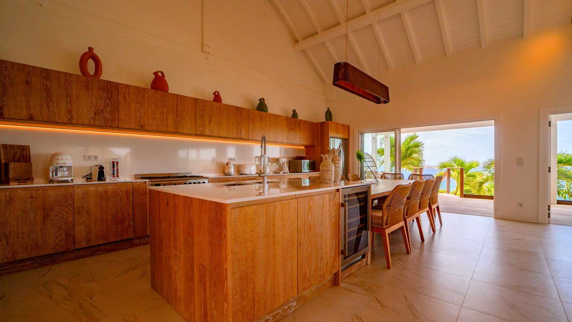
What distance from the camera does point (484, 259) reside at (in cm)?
258

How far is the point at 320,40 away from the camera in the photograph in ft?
19.1

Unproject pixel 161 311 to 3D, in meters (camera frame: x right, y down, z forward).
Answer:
(-0.90, 1.10, 1.79)

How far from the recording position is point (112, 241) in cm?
306

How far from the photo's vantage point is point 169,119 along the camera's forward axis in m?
3.74

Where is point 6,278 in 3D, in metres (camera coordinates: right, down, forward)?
(-2.66, 1.13, 2.40)

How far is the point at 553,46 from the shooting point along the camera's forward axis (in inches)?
162

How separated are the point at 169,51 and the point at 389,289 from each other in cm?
455

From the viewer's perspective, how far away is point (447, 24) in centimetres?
472

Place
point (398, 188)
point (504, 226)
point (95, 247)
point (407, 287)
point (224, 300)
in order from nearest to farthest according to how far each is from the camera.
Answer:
point (224, 300) < point (407, 287) < point (398, 188) < point (95, 247) < point (504, 226)

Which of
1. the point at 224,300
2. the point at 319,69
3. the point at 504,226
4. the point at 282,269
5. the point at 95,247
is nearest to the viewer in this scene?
the point at 224,300

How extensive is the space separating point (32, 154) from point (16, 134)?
0.86 feet

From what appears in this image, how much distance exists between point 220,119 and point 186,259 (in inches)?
122

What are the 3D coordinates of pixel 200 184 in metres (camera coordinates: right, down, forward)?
(-0.75, 0.21, 2.18)

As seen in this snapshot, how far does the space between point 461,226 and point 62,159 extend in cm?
584

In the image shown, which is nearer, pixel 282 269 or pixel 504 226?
pixel 282 269

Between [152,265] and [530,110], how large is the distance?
6.33 metres

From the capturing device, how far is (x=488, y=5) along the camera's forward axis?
423 centimetres

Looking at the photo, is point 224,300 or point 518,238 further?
point 518,238

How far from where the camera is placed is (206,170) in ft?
14.9

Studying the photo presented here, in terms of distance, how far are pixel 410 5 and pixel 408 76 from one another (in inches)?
65.4

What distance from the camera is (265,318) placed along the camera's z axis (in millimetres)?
1553

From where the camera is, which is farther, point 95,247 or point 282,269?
point 95,247
